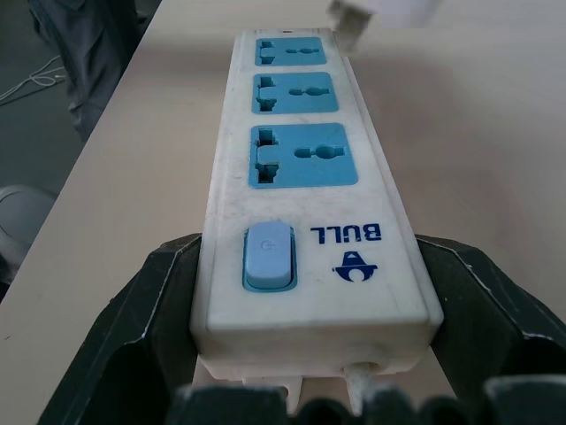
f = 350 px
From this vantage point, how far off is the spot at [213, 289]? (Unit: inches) Maybe 3.0 in.
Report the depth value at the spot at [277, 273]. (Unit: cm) It's 7.6 cm away.
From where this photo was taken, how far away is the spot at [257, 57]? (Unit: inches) Approximately 6.2 in.
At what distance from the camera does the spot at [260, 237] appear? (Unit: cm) Looks like 8.2 cm.
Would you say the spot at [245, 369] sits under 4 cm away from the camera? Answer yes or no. No
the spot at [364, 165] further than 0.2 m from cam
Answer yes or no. No
